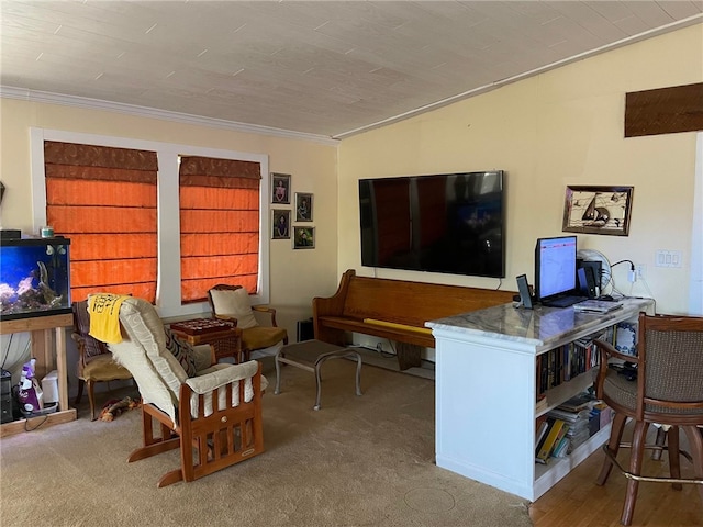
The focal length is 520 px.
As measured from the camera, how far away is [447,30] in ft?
11.1

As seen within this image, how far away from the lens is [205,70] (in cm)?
374

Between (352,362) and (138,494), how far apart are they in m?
2.89

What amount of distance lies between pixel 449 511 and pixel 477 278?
8.83 feet

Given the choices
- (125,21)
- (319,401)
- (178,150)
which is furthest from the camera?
(178,150)

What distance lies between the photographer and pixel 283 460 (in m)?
3.16

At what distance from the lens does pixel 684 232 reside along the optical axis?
373 centimetres

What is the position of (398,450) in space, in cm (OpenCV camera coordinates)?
(30, 119, 329)

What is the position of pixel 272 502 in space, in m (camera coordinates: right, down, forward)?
(-0.41, 1.24, 2.69)

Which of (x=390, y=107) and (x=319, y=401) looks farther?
(x=390, y=107)

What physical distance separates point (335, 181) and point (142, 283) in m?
2.58

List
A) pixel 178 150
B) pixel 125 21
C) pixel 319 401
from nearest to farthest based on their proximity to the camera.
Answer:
pixel 125 21
pixel 319 401
pixel 178 150

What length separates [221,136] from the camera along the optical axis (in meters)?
5.14

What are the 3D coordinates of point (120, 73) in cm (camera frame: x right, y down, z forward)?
(-164, -135, 367)

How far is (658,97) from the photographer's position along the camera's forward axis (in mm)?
3811

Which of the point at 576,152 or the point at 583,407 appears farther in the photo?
the point at 576,152

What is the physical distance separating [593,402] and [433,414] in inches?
44.7

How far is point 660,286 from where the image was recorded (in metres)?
3.86

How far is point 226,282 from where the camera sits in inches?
209

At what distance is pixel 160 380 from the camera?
2.88m

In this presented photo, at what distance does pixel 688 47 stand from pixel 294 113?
10.6ft

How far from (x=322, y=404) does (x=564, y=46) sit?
330 cm
